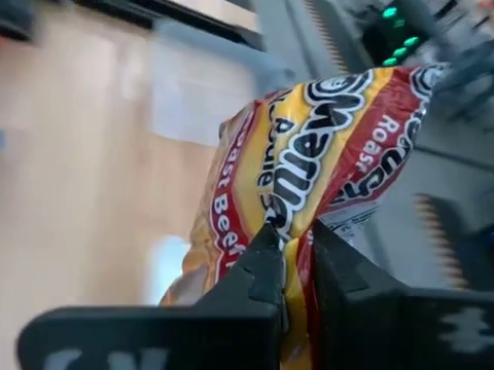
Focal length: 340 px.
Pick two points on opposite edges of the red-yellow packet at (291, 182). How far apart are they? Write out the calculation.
Real span ≈ 5.6 cm
Opposite edges: (218, 149), (357, 213)
Apparent span = √((357 − 218)² + (213 − 149)²) = 153 px
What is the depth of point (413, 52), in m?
2.666
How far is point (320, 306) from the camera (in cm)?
7.5
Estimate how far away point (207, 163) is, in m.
0.440
